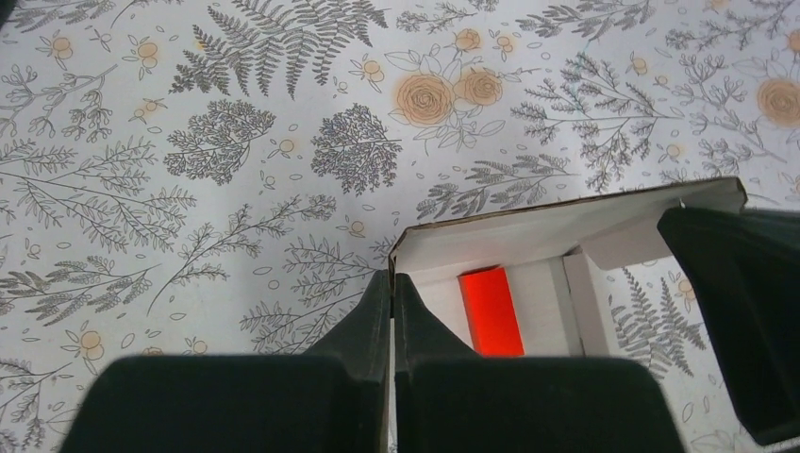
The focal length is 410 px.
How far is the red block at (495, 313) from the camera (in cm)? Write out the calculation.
Physical span ≈ 2.7 cm
Opposite edges: (468, 320), (513, 309)
Span in the image = √((513 − 468)² + (320 − 309)²) = 46 px
Depth = focal length × physical span ÷ span in the image = 410 × 2.7 ÷ 46 = 24.1 cm
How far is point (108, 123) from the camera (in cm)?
26.5
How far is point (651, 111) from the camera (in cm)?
28.5
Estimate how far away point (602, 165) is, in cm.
27.5
